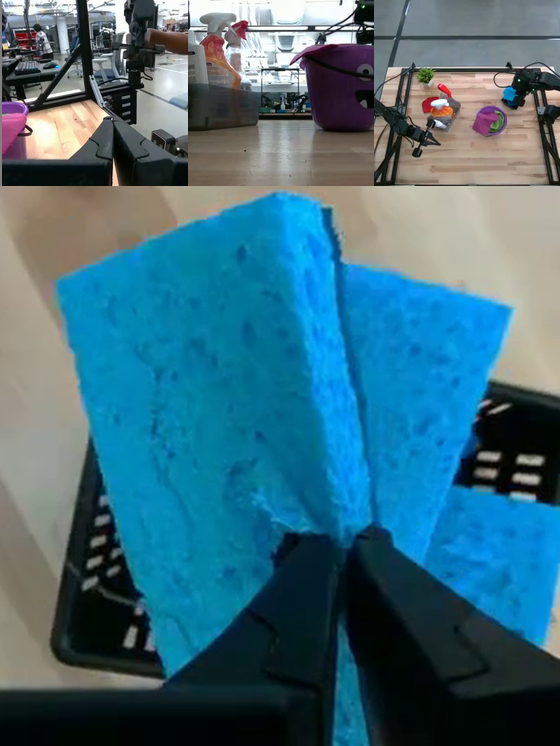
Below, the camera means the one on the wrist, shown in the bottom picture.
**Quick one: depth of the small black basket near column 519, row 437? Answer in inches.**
~8.3 in.

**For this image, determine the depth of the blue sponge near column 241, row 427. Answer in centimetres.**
~10.1 cm.

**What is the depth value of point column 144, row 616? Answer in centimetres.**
~19.4 cm.

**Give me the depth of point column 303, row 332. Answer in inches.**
~3.7 in.

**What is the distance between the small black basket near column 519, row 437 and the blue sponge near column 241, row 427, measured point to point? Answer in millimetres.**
~142 mm.

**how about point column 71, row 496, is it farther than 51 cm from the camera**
No.

